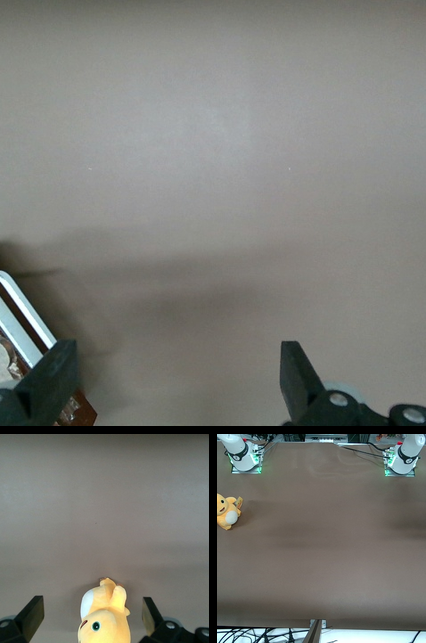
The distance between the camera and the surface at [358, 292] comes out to six hundred sixteen millimetres.
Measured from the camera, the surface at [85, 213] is five hundred seventy-seven millimetres away.
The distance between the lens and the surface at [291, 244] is six hundred millimetres.
